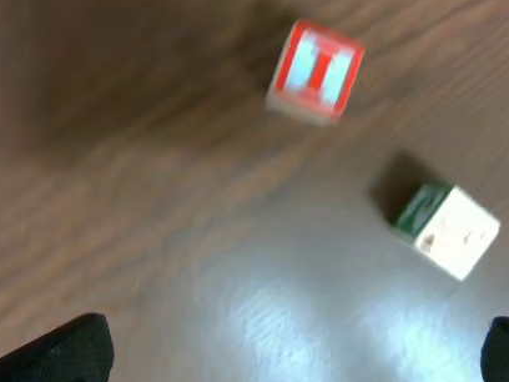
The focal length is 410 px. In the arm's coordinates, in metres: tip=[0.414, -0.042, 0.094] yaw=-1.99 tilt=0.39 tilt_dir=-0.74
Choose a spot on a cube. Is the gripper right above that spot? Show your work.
Cube: at (322, 56)
Going straight down, the gripper lands at: (265, 242)
Offset right in the image ≈ 0.021 m
Offset up in the image ≈ 0.081 m
Image right, in the arm's axes = (cos(yaw), sin(yaw)) = (cos(-1.99), sin(-1.99)) = (-0.407, -0.913)
Image up, in the arm's axes = (-sin(yaw), cos(yaw)) = (0.913, -0.407)
Move = offset right × image right + offset up × image up = 0.021 × (-0.407, -0.913) + 0.081 × (0.913, -0.407) = (0.065, -0.052) m
Target = tip + move = (0.414, -0.042) + (0.065, -0.052) = (0.479, -0.094) m
Distance to move = √(0.065² + (-0.052)²) = 0.083 m
Lined up (within 0.02 m)? 0.083 ≥ 0.02, so no
